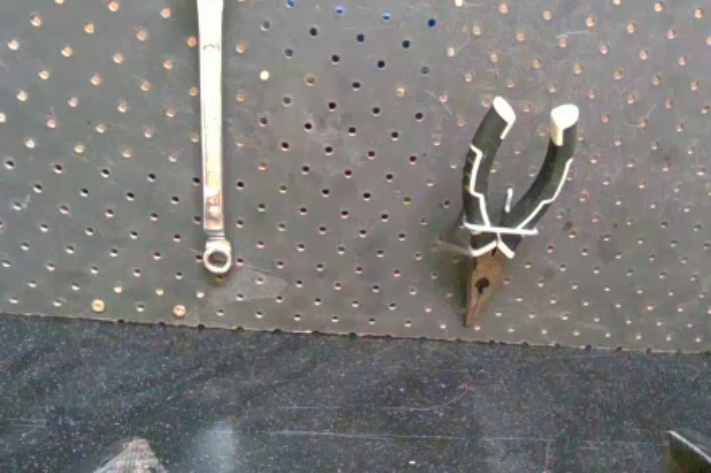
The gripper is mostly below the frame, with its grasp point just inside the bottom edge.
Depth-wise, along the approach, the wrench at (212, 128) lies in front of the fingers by 8.9 inches.
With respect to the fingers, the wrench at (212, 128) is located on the left.
